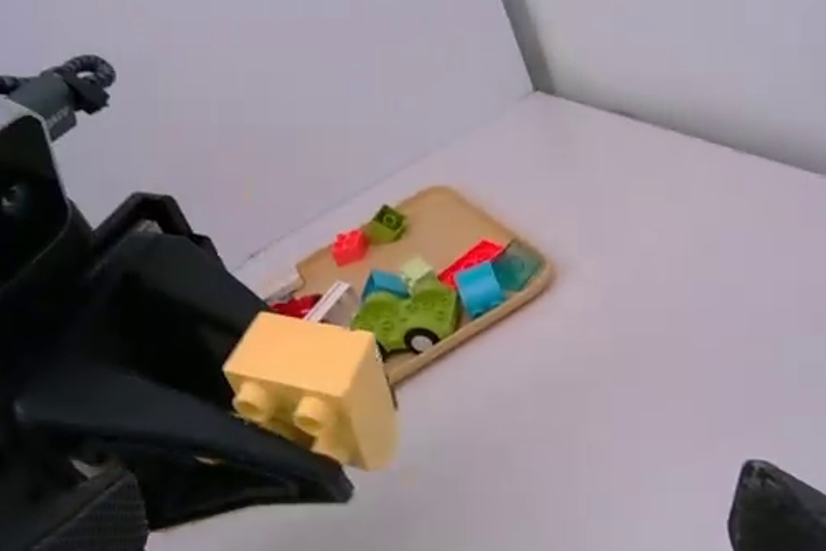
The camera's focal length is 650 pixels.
Question: Is the robot's tool lined up with the block at (309, 383), allowing 5 cm of error? Yes or no?
Answer: Yes

